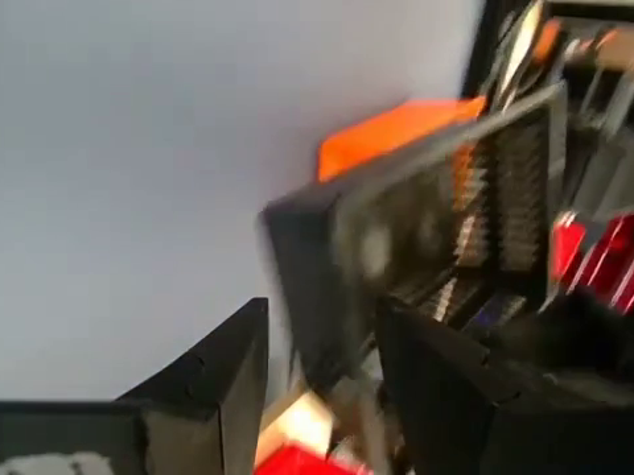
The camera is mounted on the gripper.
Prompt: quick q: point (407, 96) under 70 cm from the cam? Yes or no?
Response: Yes

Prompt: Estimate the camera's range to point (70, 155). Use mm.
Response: 166 mm

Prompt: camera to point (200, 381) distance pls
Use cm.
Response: 6.1 cm

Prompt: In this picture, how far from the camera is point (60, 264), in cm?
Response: 18.2 cm

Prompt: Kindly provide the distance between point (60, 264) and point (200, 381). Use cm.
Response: 15.6 cm

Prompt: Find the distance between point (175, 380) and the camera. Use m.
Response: 0.061 m

